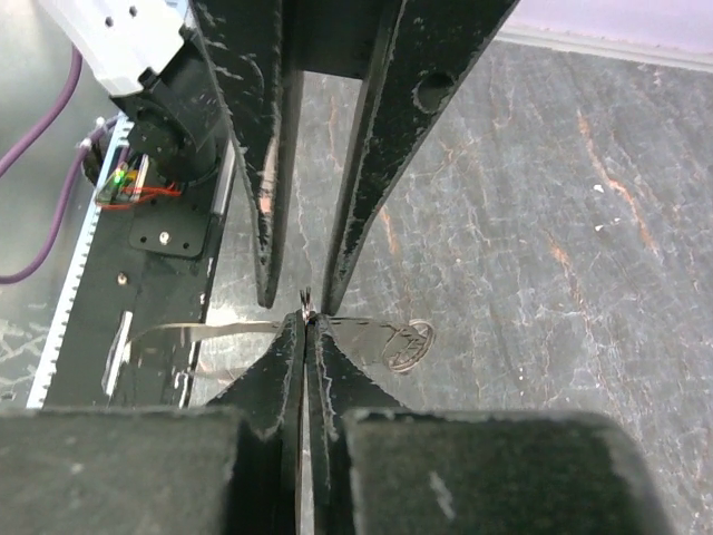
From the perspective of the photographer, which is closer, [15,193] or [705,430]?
[15,193]

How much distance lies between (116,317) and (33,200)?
14.8 centimetres

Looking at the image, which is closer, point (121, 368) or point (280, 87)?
point (280, 87)

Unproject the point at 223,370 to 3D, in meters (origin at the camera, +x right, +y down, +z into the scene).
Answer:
(-0.116, 0.090, 0.411)

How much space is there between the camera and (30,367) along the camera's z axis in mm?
382

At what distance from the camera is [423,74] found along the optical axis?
0.342 ft

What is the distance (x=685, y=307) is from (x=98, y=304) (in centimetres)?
55.9

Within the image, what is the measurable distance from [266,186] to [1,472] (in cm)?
10.5

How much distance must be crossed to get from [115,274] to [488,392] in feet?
1.156

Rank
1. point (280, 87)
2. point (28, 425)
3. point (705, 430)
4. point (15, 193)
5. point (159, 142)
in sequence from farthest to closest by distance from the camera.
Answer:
point (705, 430) > point (15, 193) > point (159, 142) > point (280, 87) > point (28, 425)

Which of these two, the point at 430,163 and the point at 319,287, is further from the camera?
the point at 430,163

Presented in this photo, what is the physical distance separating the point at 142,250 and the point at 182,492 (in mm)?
438

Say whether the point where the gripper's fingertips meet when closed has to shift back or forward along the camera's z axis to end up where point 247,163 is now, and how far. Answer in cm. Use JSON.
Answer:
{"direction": "back", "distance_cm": 2.6}

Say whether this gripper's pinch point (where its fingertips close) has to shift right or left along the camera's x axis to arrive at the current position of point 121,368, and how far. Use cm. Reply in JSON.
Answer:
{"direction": "left", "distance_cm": 18.5}

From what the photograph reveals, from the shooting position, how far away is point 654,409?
1.509 feet

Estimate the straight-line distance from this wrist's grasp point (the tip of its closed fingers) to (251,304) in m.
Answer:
0.298

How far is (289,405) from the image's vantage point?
80 millimetres

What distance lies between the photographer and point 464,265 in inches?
18.87

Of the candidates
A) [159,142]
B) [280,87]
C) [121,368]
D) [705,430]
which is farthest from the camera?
[705,430]

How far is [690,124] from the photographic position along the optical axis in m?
0.583

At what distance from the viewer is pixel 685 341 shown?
48.8 centimetres

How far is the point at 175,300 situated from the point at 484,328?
285 millimetres

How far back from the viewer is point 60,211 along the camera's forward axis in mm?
426

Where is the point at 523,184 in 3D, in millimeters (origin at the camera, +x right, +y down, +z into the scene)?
(173, -87, 522)

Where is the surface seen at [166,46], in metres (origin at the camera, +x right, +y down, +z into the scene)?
(-0.132, -0.154, 0.323)

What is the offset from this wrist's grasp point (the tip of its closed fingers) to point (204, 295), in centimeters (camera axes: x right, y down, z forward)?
(-12.3, 0.9, 28.0)

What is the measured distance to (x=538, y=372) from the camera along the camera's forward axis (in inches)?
17.89
